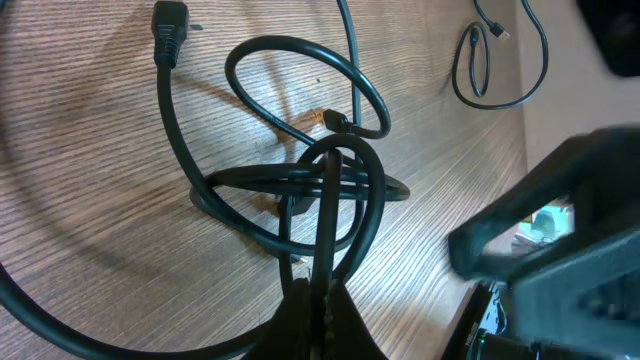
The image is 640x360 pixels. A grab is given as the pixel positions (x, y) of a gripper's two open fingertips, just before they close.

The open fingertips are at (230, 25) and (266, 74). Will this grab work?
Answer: Yes

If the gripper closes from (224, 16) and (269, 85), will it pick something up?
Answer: Yes

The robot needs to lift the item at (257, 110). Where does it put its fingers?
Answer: [[253, 134], [271, 97]]

